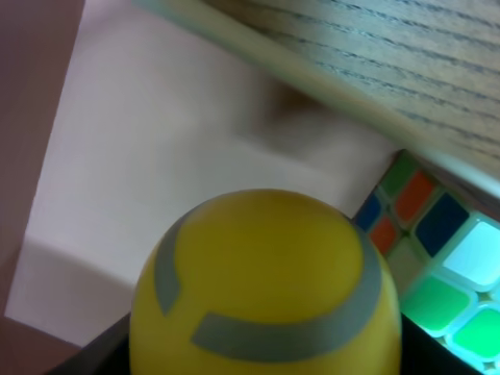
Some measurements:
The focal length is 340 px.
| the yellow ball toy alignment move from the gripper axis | 0.1 centimetres to the right, 3.0 centimetres up |
